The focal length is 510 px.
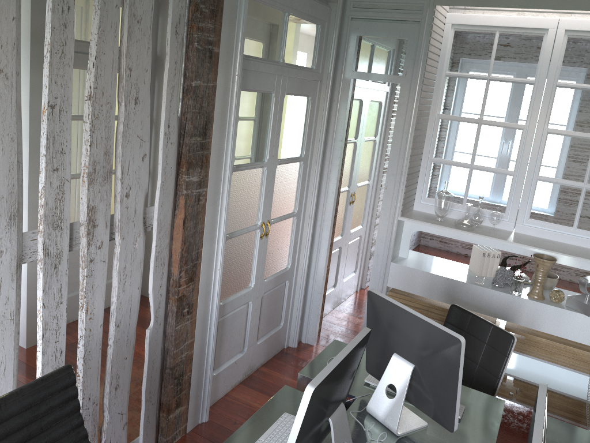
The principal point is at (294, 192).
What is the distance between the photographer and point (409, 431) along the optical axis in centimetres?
204

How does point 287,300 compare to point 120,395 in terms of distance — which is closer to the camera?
point 120,395

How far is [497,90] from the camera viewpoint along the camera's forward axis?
3.59m

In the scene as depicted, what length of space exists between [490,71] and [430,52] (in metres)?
0.46

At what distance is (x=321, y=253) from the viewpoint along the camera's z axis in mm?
4005

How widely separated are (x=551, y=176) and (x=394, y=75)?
1.28 m

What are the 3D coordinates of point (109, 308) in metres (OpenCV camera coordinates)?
(-1.58, 0.98, 4.35)

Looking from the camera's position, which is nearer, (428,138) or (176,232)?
(176,232)

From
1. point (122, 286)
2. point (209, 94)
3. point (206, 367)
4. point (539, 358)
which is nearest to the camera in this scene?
point (122, 286)

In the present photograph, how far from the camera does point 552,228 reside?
3512 millimetres

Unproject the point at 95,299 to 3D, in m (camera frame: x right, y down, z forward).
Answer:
(-0.85, 0.46, 2.19)

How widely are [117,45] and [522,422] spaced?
3.42 meters

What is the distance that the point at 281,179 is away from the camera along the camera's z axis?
3.47 metres

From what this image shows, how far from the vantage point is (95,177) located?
2.06m

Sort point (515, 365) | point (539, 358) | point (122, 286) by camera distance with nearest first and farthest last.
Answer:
1. point (122, 286)
2. point (539, 358)
3. point (515, 365)

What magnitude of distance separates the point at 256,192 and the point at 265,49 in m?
0.87

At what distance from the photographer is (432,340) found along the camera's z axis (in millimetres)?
1923

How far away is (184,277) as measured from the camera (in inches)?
104

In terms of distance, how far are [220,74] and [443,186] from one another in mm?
2046

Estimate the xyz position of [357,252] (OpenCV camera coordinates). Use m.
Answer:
(0.64, 0.61, 5.21)

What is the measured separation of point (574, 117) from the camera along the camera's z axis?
11.1ft

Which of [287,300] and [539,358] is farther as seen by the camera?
[287,300]

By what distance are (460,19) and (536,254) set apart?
5.62 ft
